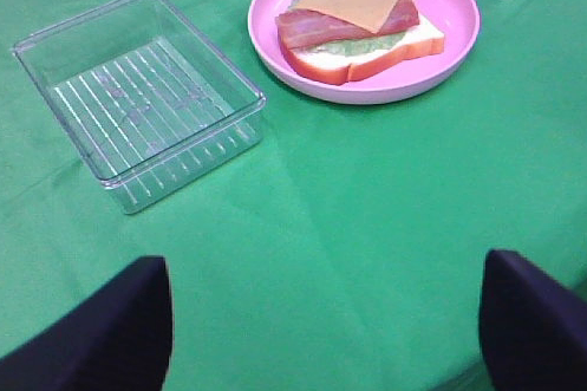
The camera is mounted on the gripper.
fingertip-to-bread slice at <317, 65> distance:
39.2 cm
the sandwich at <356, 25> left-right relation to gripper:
right
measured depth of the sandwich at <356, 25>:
51.7 cm
